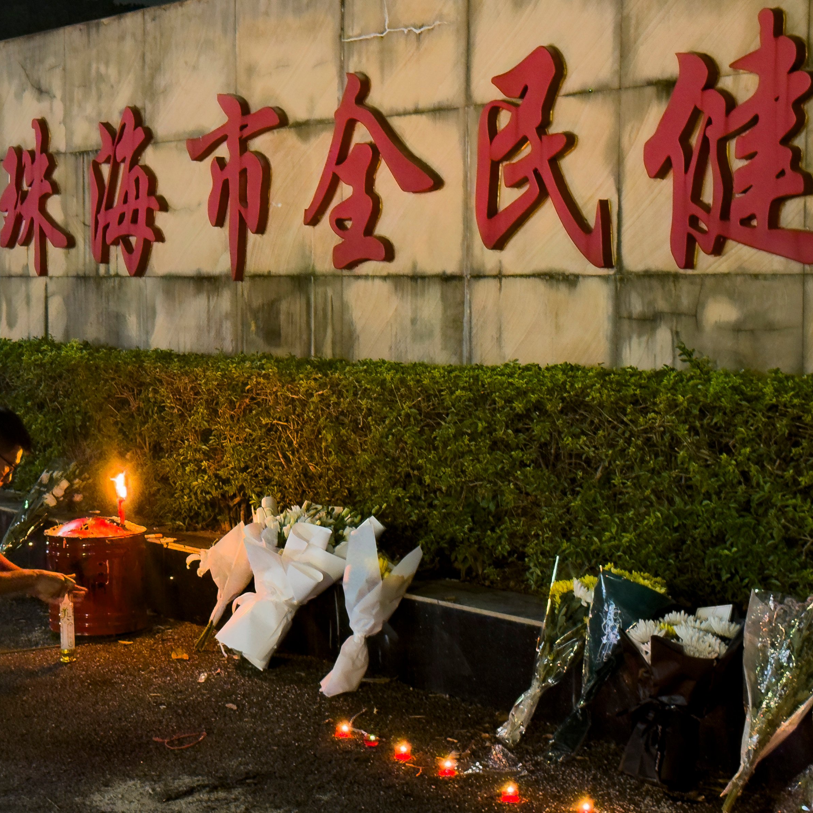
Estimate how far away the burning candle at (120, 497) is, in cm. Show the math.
Endpoints: (117, 473), (125, 522)
True size ≈ 23.3 cm
Size in the image = sqrt((125 - 117)^2 + (522 - 473)^2) = 50 px
Focal length ≈ 1230 px
Distance = focal length * true size / size in the image = 1230 * 23.3 / 50 = 573.2 cm
